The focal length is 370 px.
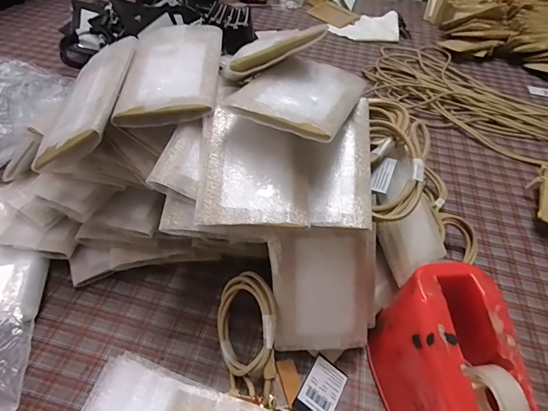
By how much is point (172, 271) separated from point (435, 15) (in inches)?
34.51

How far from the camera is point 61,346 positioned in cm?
31.0

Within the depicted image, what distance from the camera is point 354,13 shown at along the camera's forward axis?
0.91 metres

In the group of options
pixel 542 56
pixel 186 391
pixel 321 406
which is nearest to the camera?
pixel 186 391

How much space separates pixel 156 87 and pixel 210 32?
0.281ft

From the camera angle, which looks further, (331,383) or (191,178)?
(331,383)

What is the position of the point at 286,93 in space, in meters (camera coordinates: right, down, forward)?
(0.009, -0.079, 0.261)

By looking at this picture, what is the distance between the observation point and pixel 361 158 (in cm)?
28.6

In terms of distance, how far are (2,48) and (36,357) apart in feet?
1.95

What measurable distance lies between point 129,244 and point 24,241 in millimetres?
95

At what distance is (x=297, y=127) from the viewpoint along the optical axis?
233 millimetres

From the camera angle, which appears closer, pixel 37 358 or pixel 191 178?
pixel 191 178

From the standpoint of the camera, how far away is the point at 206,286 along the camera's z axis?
37.1 cm

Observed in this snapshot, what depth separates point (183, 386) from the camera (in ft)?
0.89

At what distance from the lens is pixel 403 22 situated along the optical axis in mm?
881

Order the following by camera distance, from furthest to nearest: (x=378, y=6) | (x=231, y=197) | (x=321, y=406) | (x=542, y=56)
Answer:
(x=378, y=6), (x=542, y=56), (x=321, y=406), (x=231, y=197)

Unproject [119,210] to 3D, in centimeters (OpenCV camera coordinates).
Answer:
(-13.8, 0.4, 32.8)

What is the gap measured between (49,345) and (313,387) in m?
0.22

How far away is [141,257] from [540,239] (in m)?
0.46

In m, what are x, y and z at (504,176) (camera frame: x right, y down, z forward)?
(0.326, -0.041, 0.537)

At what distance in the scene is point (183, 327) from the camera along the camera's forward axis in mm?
334

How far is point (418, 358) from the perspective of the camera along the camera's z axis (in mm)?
266

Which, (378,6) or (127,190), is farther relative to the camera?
(378,6)
